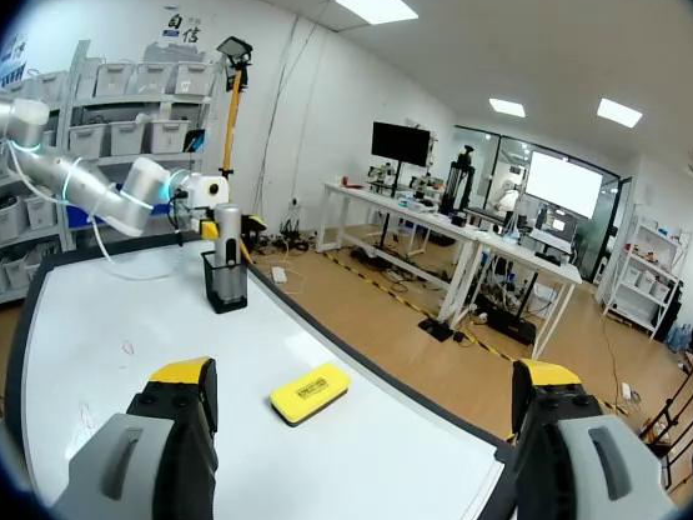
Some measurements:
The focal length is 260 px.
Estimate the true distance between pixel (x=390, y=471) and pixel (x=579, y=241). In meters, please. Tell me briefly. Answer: Approximately 6.02 meters.
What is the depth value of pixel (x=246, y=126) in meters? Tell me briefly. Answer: Around 2.28 meters.
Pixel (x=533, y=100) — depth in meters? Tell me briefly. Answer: Looks like 2.73 meters.
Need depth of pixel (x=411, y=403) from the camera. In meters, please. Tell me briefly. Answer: Somewhere near 0.34 meters.
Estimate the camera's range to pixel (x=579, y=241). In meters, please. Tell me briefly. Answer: 3.85 meters or so.
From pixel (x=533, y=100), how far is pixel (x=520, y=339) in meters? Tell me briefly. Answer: Around 3.58 meters, point to point.
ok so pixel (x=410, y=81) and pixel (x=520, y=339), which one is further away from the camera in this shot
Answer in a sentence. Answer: The more distant is pixel (x=410, y=81).
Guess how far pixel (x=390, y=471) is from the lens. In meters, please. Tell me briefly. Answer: Depth: 0.23 meters.
